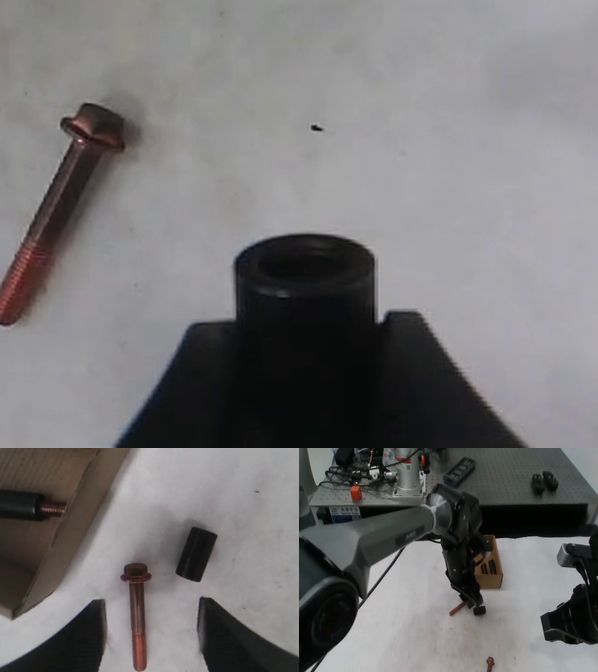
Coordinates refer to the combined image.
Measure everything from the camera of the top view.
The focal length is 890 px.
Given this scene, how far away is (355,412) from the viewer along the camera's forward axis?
11.1cm

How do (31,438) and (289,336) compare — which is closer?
(289,336)

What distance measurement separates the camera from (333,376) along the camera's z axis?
108mm

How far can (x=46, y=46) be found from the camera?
27.5 centimetres

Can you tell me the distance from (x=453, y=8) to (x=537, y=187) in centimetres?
5.5

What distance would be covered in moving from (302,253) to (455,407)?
0.033 m

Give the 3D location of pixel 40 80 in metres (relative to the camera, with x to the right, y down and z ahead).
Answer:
(-0.081, -0.045, 0.277)

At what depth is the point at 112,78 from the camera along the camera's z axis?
0.271 m

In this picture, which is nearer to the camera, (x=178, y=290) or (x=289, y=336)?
(x=289, y=336)

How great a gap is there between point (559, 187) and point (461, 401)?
162 mm

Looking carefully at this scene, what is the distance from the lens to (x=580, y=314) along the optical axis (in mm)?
248

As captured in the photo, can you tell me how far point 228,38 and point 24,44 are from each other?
67 millimetres

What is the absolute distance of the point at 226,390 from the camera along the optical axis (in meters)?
0.098

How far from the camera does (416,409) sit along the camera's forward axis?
0.308 feet

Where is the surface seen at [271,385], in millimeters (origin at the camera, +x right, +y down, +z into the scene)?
(-3, 19, 108)

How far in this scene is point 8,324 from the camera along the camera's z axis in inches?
10.90
